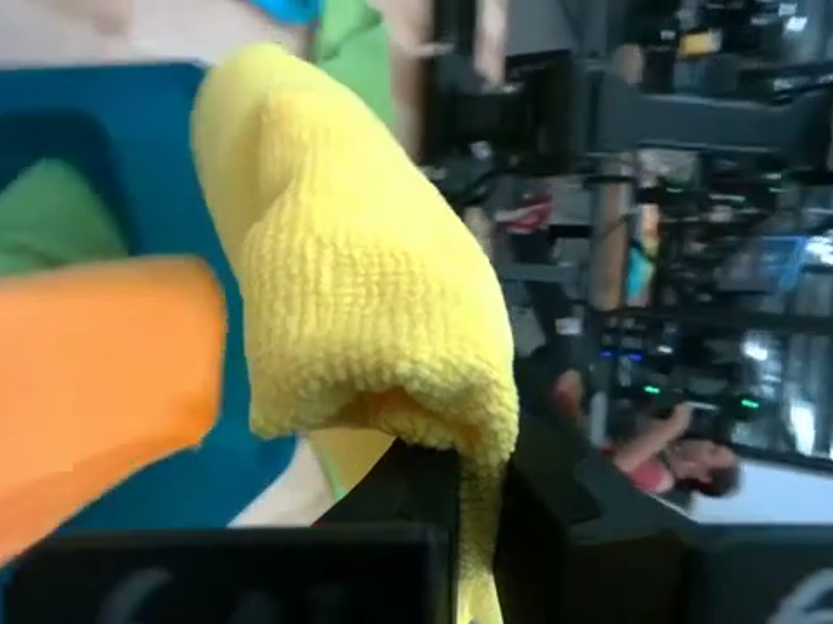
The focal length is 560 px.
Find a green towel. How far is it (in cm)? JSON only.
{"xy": [349, 42], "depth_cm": 39.0}
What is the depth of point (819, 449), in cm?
250.1
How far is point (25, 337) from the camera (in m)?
0.169
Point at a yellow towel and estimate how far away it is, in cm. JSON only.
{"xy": [380, 344], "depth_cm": 8.2}
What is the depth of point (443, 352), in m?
0.081
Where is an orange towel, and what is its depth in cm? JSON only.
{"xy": [37, 378], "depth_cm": 17.2}
